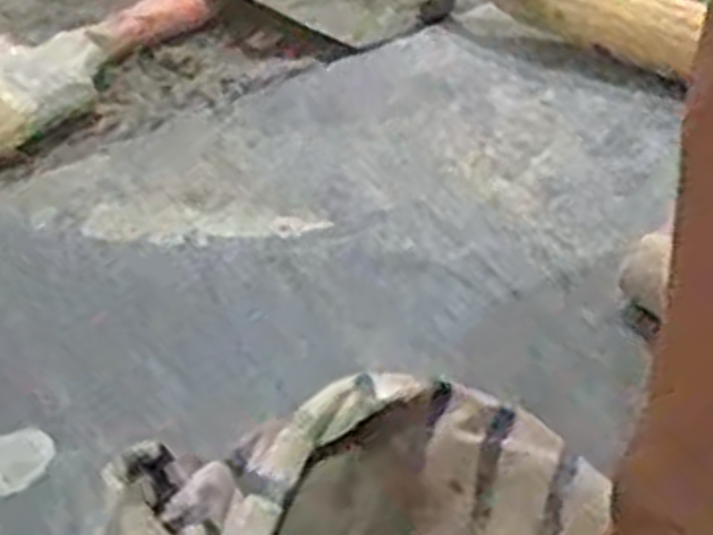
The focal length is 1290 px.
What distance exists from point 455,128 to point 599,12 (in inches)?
3.39

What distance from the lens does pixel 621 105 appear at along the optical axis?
54.2 cm

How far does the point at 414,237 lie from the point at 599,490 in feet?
0.531

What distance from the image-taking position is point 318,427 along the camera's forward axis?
0.355m

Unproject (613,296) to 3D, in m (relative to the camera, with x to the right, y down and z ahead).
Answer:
(0.089, 0.010, 0.443)

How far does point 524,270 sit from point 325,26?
0.614 ft

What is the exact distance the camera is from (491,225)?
48.8 cm

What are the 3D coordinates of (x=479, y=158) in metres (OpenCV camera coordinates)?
(0.050, -0.044, 0.519)

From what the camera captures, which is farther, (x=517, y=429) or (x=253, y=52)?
(x=253, y=52)

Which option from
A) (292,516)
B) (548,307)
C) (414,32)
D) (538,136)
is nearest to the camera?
(292,516)

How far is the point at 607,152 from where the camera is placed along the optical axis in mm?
519

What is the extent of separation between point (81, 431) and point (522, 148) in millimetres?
211

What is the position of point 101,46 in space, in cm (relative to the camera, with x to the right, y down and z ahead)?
(-11.8, -10.2, 59.7)

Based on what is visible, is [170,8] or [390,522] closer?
[390,522]

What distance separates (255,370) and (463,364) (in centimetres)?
7.1

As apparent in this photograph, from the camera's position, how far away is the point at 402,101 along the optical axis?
56.0 cm

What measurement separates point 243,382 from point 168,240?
0.255 feet

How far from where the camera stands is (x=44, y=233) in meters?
0.501

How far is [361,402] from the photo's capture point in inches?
14.11

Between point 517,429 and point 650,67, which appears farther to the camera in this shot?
point 650,67

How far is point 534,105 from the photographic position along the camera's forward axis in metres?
0.552

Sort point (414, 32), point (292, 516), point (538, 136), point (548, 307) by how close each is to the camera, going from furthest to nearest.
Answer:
1. point (414, 32)
2. point (538, 136)
3. point (548, 307)
4. point (292, 516)

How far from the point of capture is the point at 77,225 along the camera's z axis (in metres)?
0.504
